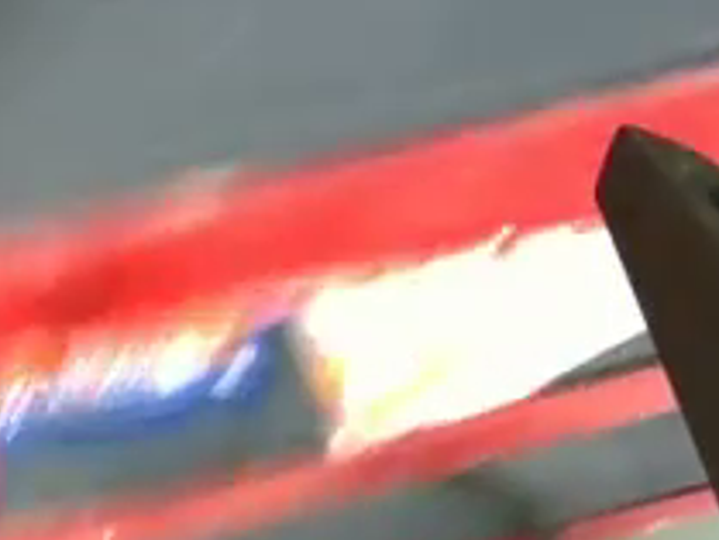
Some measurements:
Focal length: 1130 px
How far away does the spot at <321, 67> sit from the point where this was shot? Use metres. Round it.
It's roughly 0.31 m from the lens.

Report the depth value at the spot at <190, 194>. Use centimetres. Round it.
It's 29 cm away.

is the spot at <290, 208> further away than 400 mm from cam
No.

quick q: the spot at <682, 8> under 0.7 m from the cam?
Yes.

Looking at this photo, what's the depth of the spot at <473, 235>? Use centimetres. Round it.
It's roughly 33 cm from the lens.

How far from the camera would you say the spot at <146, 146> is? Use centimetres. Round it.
The camera is 29 cm from the spot at <146, 146>.

